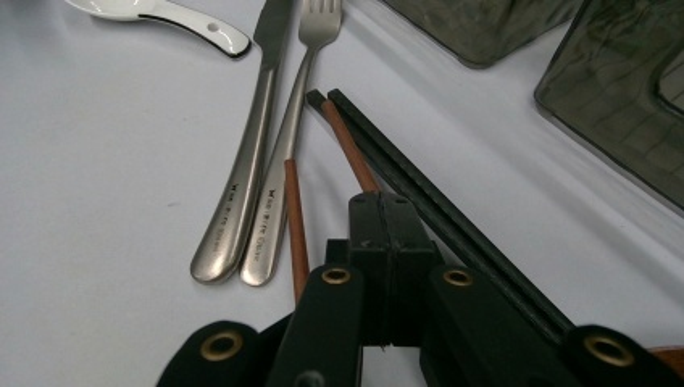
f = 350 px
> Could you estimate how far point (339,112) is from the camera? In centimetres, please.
16.0 cm.
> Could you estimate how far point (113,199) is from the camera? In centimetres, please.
14.9 cm.
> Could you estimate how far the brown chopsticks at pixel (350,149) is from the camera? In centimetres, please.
13.6 cm.
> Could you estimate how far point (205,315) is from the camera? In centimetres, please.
12.1 cm.
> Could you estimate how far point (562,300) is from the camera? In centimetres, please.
11.4 cm.
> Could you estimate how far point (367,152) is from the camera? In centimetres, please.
14.7 cm.
